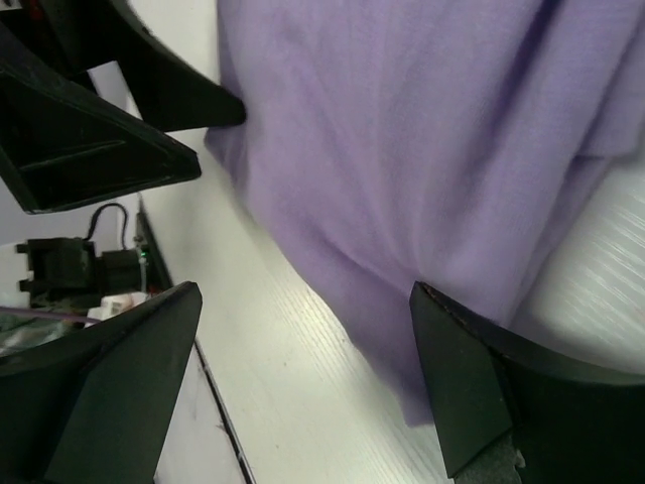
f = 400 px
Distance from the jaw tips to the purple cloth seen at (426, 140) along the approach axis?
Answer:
31 mm.
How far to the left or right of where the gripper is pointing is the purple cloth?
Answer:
Right 41 mm.
